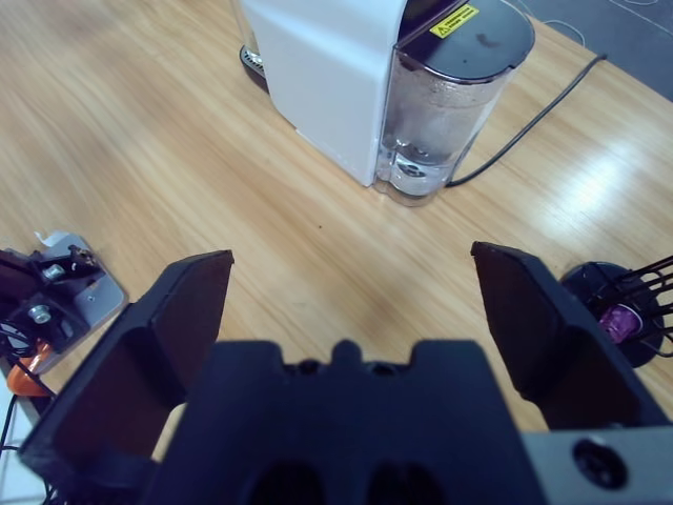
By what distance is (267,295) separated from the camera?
1.067ft

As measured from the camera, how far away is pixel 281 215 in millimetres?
358

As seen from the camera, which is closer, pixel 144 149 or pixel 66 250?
pixel 66 250

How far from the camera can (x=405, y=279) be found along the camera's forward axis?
333 millimetres

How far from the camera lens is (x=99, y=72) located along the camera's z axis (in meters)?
0.43

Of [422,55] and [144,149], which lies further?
[144,149]

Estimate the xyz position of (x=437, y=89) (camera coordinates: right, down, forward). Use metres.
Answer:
(0.064, -0.123, 0.216)

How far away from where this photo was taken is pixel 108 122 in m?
0.40

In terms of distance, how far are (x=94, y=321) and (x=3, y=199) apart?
22.1 cm

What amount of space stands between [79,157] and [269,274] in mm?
293

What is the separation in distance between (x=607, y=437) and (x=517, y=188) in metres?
0.39

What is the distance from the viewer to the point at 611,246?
349 mm

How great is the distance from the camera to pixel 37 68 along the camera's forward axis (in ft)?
1.43

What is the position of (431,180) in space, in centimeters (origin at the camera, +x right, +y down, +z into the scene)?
(8.8, -8.9, 31.9)

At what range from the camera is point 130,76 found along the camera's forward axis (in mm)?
429

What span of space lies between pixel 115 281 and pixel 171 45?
0.36m

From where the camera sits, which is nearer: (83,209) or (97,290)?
(97,290)
